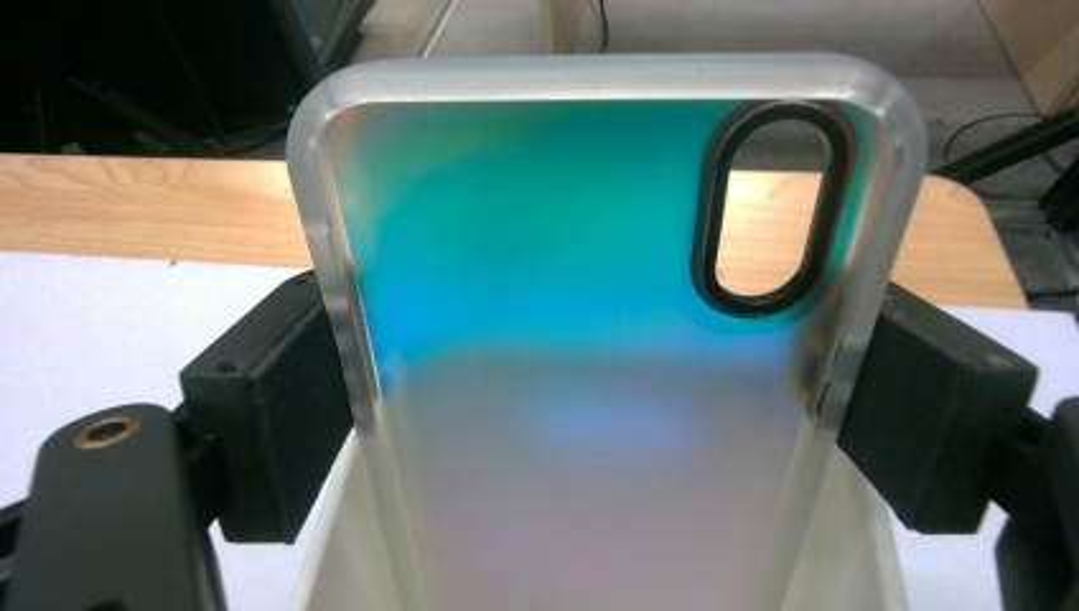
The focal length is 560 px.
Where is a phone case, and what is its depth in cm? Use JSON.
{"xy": [601, 400], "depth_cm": 8.9}
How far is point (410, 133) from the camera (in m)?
0.071
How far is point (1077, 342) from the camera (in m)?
0.212
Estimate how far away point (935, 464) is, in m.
0.072
